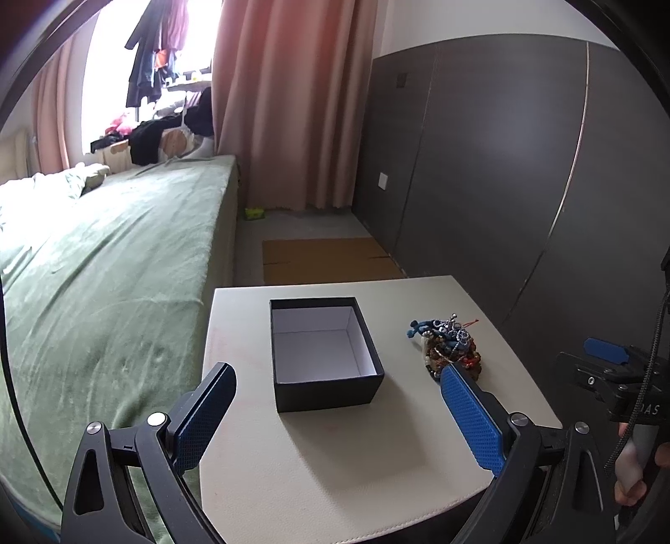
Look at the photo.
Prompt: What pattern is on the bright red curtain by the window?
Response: The curtain is plain pink, not patterned red.

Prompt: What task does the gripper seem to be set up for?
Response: Probably putting the beaded jewellery into the box.

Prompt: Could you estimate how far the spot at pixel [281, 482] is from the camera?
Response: about 0.181 m

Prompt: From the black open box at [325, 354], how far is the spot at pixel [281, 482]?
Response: about 0.162 m

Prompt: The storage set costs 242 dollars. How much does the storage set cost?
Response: 242 dollars

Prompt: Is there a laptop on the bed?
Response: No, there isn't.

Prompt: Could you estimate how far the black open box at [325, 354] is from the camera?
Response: about 0.307 m

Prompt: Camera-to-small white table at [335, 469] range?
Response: about 0.198 m

